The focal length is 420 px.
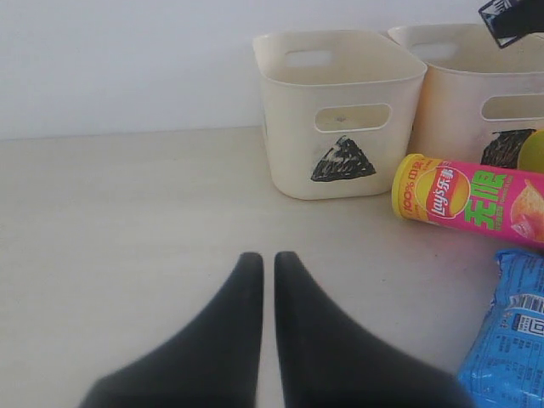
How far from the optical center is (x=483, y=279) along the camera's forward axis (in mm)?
378

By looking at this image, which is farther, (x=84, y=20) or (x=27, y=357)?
(x=84, y=20)

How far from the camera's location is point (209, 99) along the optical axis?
665 mm

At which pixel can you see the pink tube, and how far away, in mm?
(476, 197), 344 mm

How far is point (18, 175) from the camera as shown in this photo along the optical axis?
569 millimetres

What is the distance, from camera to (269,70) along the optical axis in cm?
61.5

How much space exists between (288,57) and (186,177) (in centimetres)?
24.3

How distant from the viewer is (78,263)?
0.412m

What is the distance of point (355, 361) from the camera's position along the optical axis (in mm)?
62

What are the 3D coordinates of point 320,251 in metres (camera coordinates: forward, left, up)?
(0.416, -0.050, -0.066)

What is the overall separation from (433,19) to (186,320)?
1.802 ft

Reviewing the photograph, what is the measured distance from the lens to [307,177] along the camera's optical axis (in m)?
0.473

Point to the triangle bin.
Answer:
(340, 110)

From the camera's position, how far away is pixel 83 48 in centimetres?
60.9

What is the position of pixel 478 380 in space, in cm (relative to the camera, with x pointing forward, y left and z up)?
(24.1, -11.8, -11.1)

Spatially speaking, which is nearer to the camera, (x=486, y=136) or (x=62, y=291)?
(x=62, y=291)

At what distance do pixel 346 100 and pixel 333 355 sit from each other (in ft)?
1.210

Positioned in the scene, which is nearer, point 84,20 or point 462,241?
point 462,241

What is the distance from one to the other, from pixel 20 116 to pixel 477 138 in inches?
25.35
